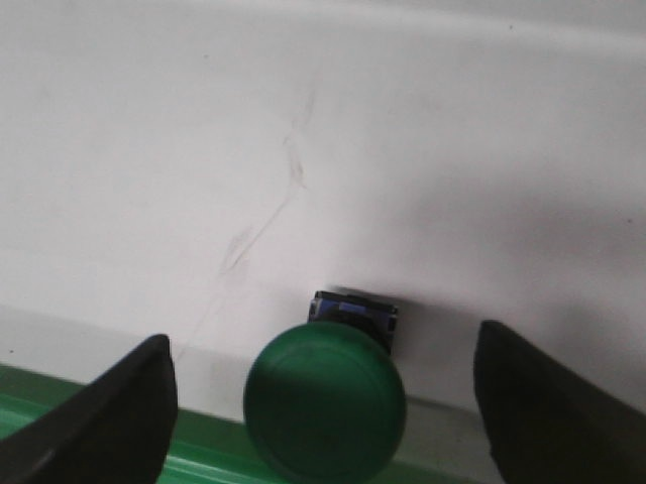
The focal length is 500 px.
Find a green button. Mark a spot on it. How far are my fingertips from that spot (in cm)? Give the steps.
Where the fingertips would meet: at (332, 366), depth ≈ 11.7 cm
Green button: at (325, 398), depth ≈ 11.6 cm
Forward = object depth − fingertip depth = 11.6 − 11.7 = -0.1 cm
Right of the fingertips ≈ -0.2 cm
Down from the fingertips ≈ 0.7 cm
Straight-line distance = √(forward² + right² + down²) = √((-0.1)² + (-0.2)² + 0.7²) = 0.7 cm
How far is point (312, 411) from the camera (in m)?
0.12
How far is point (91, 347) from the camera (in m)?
0.20
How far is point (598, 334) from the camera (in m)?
0.18
